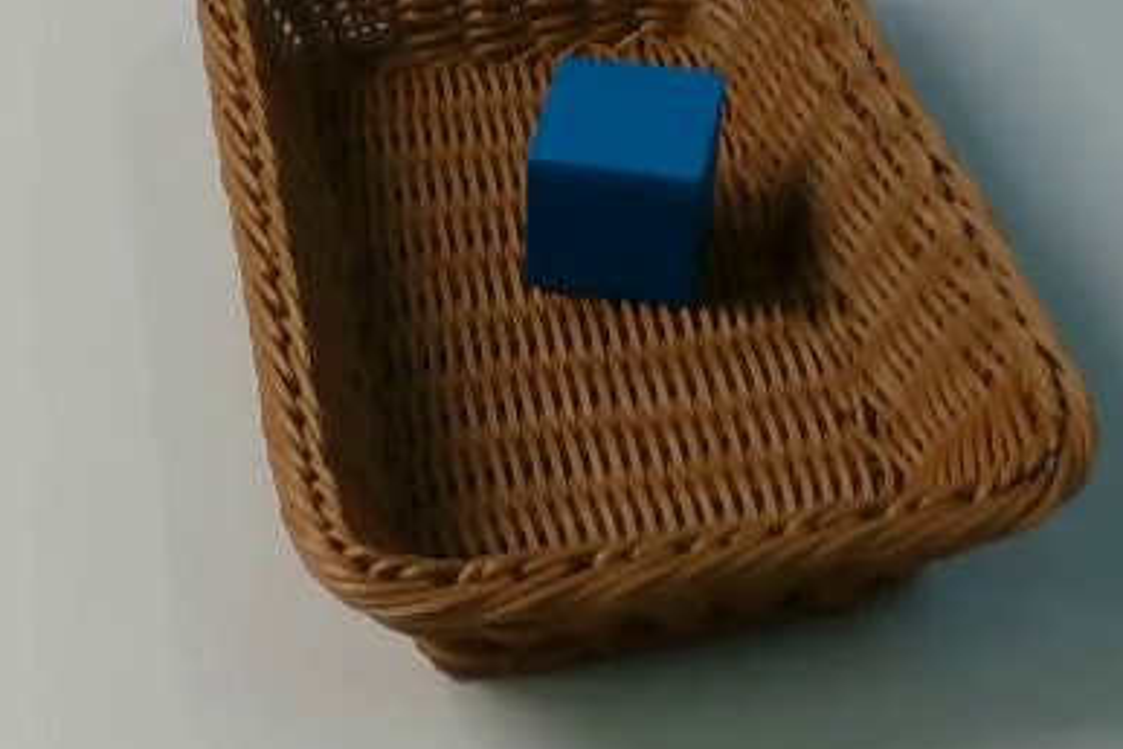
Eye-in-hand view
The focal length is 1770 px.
What's the grasp width for the blue cube? Somewhere near 52 mm.
How far is the basket at pixel (944,277) from the blue cube at pixel (628,172)? Straight line: 91 mm.
distance from camera to the blue cube? Depth: 500 mm.
